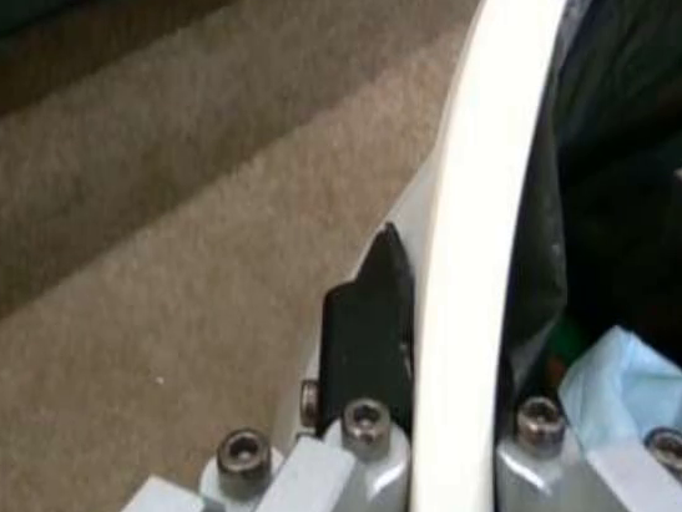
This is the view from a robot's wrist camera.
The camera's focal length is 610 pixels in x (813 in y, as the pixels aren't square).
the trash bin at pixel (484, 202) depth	0.080 m
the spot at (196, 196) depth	0.471 m
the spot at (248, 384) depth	0.422 m
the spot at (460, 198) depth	0.080 m
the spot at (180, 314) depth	0.432 m
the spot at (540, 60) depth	0.085 m
